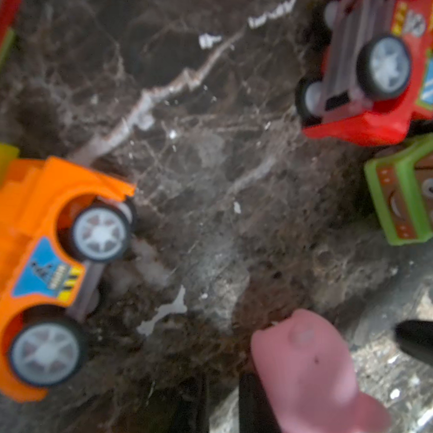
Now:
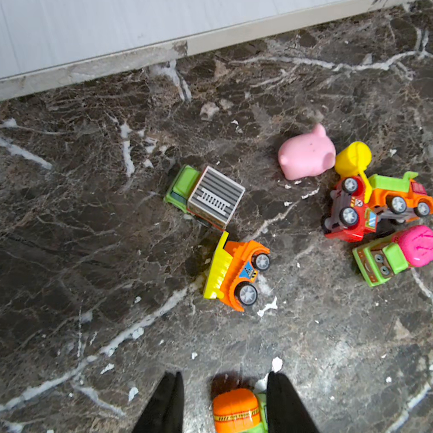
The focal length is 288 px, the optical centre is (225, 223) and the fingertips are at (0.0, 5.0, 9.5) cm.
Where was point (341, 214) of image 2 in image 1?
[364, 61]
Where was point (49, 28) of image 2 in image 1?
out of view
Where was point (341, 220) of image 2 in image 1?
[361, 82]
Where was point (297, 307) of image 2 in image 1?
[233, 301]
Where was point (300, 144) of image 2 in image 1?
out of view
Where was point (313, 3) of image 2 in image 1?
out of view
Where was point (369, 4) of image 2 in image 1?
out of view
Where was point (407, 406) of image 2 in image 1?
[416, 425]
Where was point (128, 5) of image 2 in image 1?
out of view
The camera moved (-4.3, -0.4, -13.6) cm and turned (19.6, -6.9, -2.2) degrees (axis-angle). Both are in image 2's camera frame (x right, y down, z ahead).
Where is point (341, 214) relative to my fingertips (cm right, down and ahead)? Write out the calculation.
Same point in image 1: (364, 61)
Lens distortion: small
Corrected for the turn = (364, 61) rotated by (-19.6, 6.9, 2.2) degrees = (394, 173)
Parallax in x = 394 - 341 = 53 px
Pixels from centre = 394 - 225 = 169 px
Depth = (focal length * move right - pixels from centre * move ahead) / parallax = (288 * (-4.3) - 169 * (-13.6)) / 53 = (-1238.4 - (-2298.4)) / 53 = 1060 / 53 = 20.0 cm
Right of the camera = (x - centre x) * depth / focal length = (341 - 225) * 20.0 / 288 = 8.1 cm
Down from the camera = (y - centre y) * depth / focal length = (214 - 223) * 20.0 / 288 = -0.6 cm
From the fingertips = (right, down, depth) - fingertips = (8.1, -0.6, 20.0) - (0.0, 5.0, 9.5) = (8.1, -5.6, 10.5) cm
Would closing now pinch that exact spot? no
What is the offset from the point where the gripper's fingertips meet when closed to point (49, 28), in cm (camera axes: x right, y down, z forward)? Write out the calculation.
Same point in image 1: out of view, so can't triangulate
Depth ~ 15.3 cm
Right of the camera ~ -9.4 cm
Down from the camera ~ -9.7 cm
From the fingertips = (right, down, depth) - fingertips = (-9.4, -9.7, 15.3) - (0.0, 5.0, 9.5) = (-9.4, -14.7, 5.8) cm
Would closing now pinch that exact spot? no
